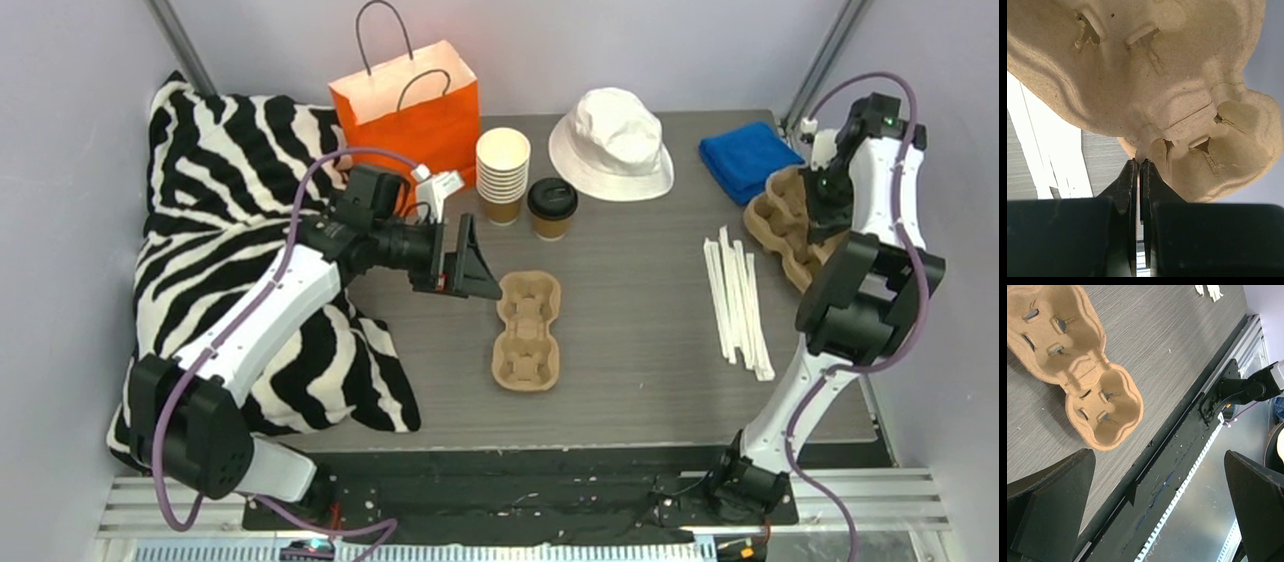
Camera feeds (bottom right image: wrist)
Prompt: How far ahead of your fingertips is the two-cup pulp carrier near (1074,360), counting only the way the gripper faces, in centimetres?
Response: About 14.5 centimetres, forward only.

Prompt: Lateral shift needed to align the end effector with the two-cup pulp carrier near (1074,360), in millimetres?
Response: That's 100 millimetres to the left.

